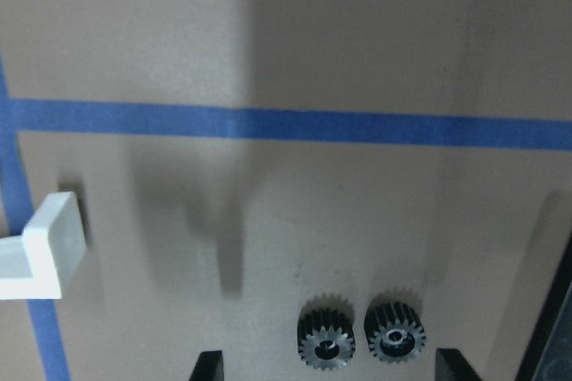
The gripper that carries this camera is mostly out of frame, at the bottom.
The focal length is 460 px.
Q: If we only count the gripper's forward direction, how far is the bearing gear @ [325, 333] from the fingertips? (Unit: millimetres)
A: 11 millimeters
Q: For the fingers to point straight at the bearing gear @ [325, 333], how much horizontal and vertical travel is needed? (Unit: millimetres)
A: left by 0 millimeters; up by 8 millimeters
